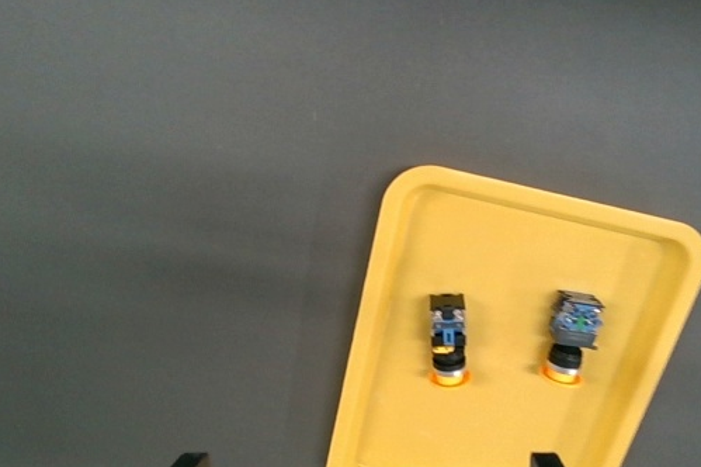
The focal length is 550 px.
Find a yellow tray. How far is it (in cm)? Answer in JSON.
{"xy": [422, 448], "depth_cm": 53.6}
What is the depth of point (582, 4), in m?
0.399
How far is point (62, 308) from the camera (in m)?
0.497
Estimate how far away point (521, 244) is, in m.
0.461
